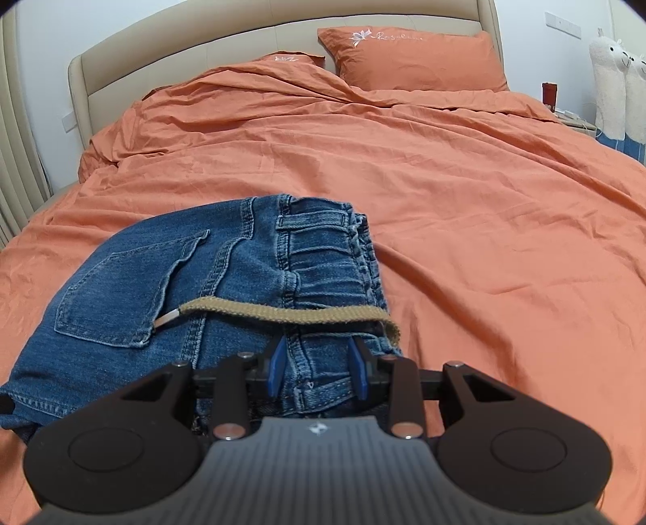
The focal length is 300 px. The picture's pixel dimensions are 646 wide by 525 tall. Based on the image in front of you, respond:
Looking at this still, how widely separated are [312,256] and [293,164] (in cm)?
27.3

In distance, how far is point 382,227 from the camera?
0.280 m

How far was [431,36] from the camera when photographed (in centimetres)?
77.1

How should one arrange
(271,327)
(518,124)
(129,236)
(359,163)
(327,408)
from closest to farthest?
(327,408) → (271,327) → (129,236) → (359,163) → (518,124)

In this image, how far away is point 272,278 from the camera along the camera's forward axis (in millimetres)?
176

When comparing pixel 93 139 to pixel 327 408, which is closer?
pixel 327 408

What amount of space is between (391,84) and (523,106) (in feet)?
1.339

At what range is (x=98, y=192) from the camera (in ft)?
1.822

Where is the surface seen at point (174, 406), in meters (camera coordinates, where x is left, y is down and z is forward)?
(0.035, 0.033, 0.062)

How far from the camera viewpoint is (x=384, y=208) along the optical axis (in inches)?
11.96

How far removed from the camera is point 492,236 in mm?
247

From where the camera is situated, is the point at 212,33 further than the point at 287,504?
Yes

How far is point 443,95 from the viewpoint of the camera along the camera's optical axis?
2.308 ft

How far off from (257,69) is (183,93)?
243mm

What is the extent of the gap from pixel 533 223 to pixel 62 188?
1983 millimetres

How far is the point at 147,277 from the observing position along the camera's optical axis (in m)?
0.210

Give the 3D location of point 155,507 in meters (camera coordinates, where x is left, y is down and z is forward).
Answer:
(0.026, 0.038, 0.032)

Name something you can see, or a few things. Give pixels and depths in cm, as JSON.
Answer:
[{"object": "tan drawstring", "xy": [282, 313], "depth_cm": 14.5}, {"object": "beige headboard", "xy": [160, 45], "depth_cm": 85.1}, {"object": "orange bed cover", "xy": [485, 211], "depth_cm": 27.8}]
